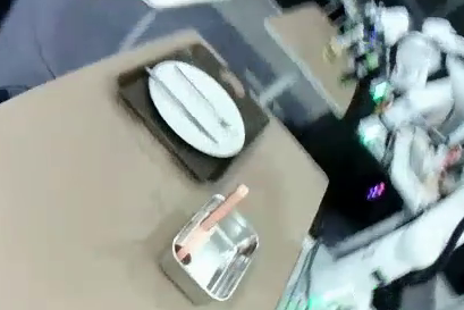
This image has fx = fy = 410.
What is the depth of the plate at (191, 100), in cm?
89.9
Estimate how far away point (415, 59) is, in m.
0.968
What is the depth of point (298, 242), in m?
0.917
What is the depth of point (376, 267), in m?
1.006
